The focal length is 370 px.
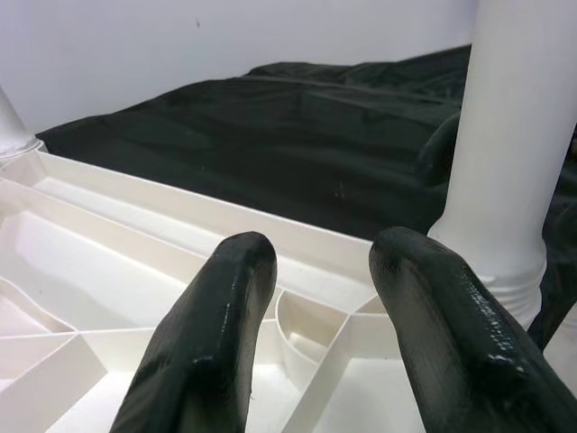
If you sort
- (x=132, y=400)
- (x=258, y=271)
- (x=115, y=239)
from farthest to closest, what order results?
(x=115, y=239)
(x=258, y=271)
(x=132, y=400)

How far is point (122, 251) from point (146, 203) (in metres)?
0.049

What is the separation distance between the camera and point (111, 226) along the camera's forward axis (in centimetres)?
26.3

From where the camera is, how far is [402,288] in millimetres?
79

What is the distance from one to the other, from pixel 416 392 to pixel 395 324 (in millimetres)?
17

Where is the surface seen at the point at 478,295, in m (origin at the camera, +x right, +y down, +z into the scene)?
(0.033, 0.014, 0.064)

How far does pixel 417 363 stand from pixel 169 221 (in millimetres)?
246

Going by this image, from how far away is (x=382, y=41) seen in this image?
0.857 m

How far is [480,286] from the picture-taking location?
0.217ft

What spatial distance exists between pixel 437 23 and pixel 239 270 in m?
0.902

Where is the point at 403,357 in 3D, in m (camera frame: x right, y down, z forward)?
(0.025, 0.031, 0.081)

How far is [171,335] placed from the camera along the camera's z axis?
62 millimetres

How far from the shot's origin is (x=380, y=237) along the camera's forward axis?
97mm

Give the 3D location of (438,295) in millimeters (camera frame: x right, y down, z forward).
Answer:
(27, 14, 66)

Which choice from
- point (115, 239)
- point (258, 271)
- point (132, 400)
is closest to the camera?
point (132, 400)

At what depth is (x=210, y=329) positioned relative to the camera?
60 millimetres

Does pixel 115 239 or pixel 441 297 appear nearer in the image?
pixel 441 297

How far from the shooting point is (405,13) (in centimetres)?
80.2

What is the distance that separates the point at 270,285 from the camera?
9.2 cm

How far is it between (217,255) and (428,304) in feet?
0.146

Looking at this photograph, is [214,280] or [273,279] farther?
[273,279]

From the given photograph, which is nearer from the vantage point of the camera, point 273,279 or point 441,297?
point 441,297
